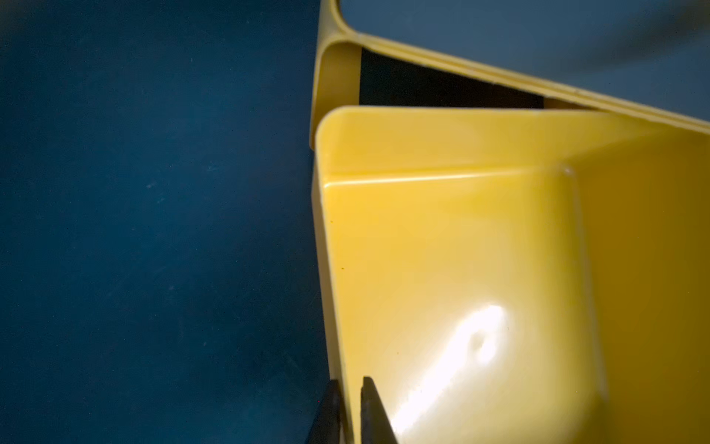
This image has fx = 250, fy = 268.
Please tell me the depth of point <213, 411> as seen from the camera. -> The depth is 12.0 cm.
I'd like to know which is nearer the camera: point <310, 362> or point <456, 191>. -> Looks like point <310, 362>.
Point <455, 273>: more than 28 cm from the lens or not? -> no
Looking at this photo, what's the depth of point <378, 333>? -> Somewhere near 13.3 cm.
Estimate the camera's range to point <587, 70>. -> I'd estimate 8.4 cm.
